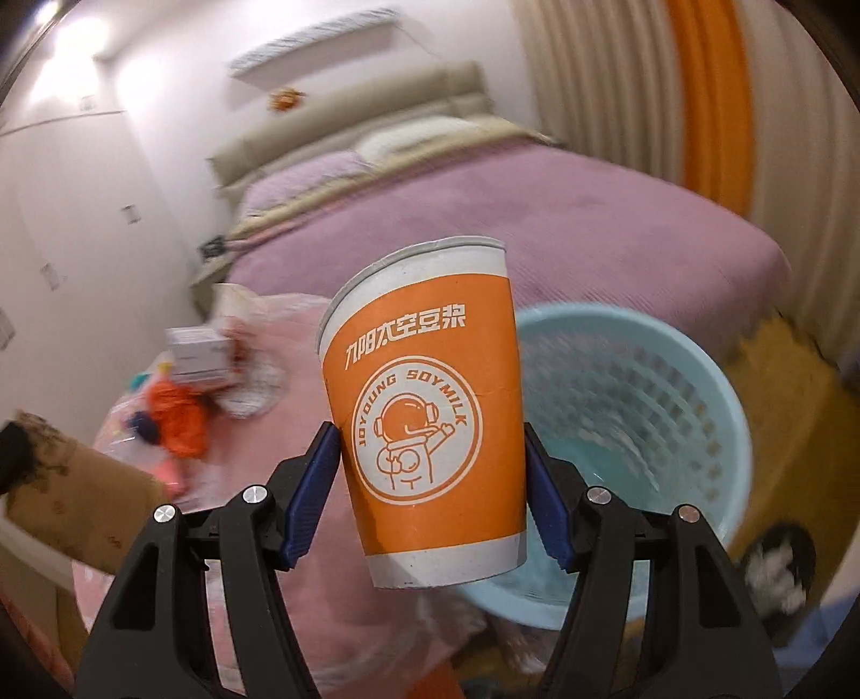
- To reach the pale blue basket at (622, 397) from the image centre, should the gripper move towards or away from the image's right edge?
= towards
- To move the pale blue basket at (622, 397) farther from the frame's centre, would a left or right pan of the camera help?
= left
